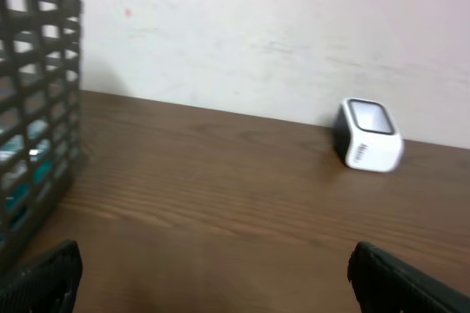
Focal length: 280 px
left/right shift for the grey basket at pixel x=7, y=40 ... 126 mm to the left
Cam view up-or-down from the gripper axis for the grey basket ... up
fingers to the grey basket forward along the gripper's axis ... 115 mm
